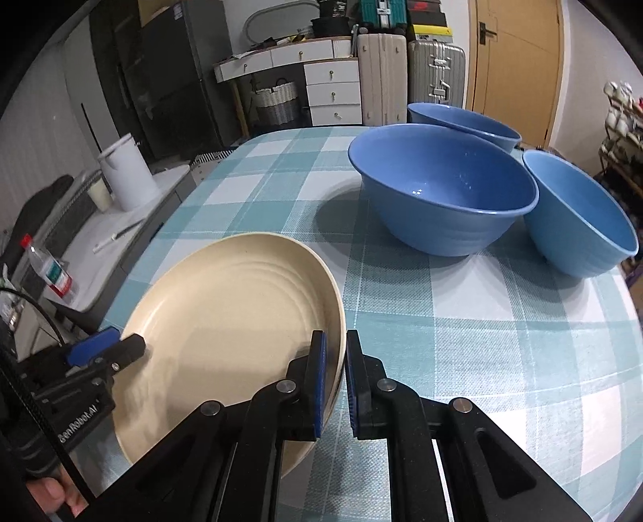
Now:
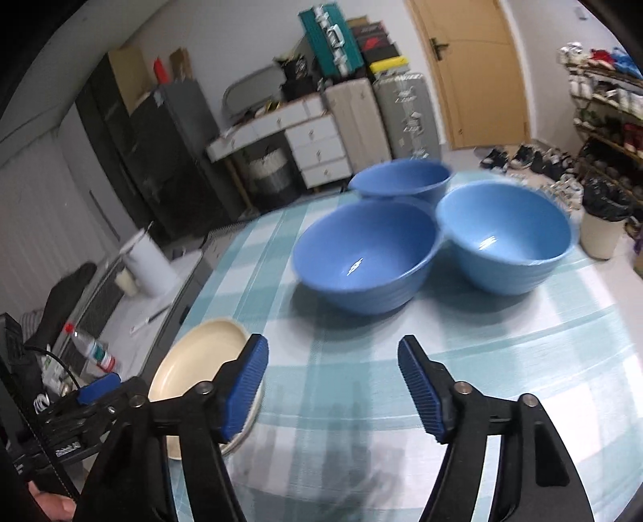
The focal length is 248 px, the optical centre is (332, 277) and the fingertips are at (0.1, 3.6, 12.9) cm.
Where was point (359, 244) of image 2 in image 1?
[426, 171]
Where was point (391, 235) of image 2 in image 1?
[468, 174]
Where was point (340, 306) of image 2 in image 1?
[392, 232]
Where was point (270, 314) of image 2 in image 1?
[283, 232]
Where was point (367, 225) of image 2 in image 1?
[441, 154]
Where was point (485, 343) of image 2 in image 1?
[550, 321]
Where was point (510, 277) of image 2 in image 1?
[595, 257]
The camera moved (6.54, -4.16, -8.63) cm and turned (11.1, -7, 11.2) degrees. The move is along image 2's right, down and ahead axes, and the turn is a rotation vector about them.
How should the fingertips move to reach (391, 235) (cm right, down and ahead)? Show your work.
Same point in image 1: (468, 174)
Lens distortion: too large to triangulate
Depth by eye ≈ 32.2 cm
Right of the camera ≈ 7.8 cm
Down from the camera ≈ -5.7 cm
Offset = (right, down, depth) - fingertips = (7.8, -5.7, 32.2) - (0.1, 3.6, 12.9) = (7.7, -9.3, 19.3) cm
Between the fingers? no
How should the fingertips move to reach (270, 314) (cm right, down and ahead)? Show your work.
Same point in image 1: (283, 232)
Lens distortion: small
Without the rotation = (283, 232) rotated by (-11.1, 7, -11.2) degrees = (311, 288)
Parallax in x = 311 - 270 = 41 px
Pixels from centre = 311 - 332 = -21 px
Depth = (focal length * move right - pixels from centre * move ahead) / parallax = (248 * 6.54 - (-21) * (-8.63)) / 41 = (1621.92 - 181.23) / 41 = 1440.69 / 41 = 35.1 cm
Right of the camera ≈ -9.1 cm
Down from the camera ≈ 5.4 cm
Offset = (right, down, depth) - fingertips = (-9.1, 5.4, 35.1) - (0.1, 3.6, 12.9) = (-9.2, 1.8, 22.2) cm
Between the fingers? no
